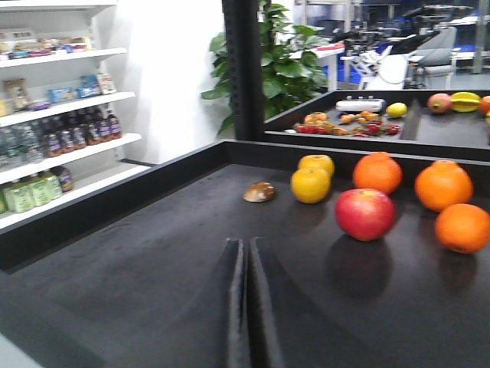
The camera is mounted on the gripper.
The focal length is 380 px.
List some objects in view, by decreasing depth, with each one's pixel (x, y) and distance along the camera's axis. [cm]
- white shelf: [102, 54]; 251.1 cm
- clear water bottle: [32, 149]; 229.9 cm
- white shelf: [15, 118]; 213.6 cm
- yellow fruit: [396, 110]; 141.7 cm
- yellow fruit: [461, 101]; 139.4 cm
- red apple: [439, 103]; 139.3 cm
- yellow fruit: [325, 162]; 88.2 cm
- brown mushroom: [262, 191]; 86.7 cm
- orange fruit: [308, 185]; 79.5 cm
- orange fruit: [377, 170]; 79.0 cm
- orange fruit: [442, 184]; 69.6 cm
- red apple: [366, 215]; 62.2 cm
- orange fruit: [462, 228]; 57.2 cm

